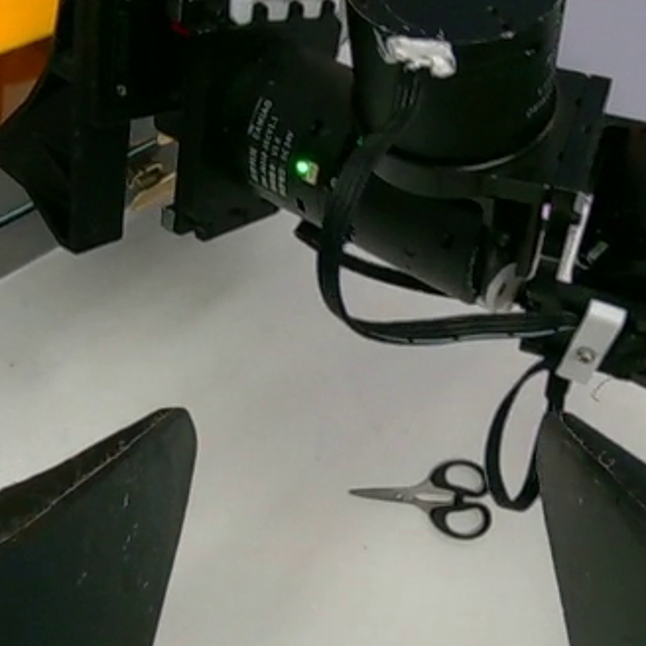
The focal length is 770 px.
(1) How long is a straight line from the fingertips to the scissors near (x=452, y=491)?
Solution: That's about 443 mm.
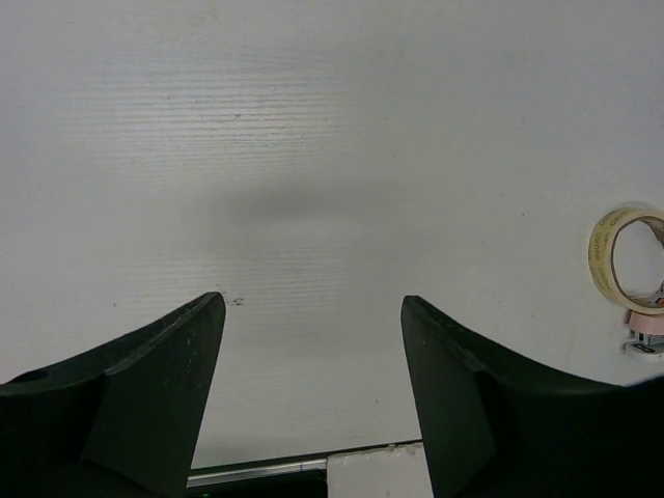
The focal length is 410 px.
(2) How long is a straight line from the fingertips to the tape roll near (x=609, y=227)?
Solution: That's about 298 mm.
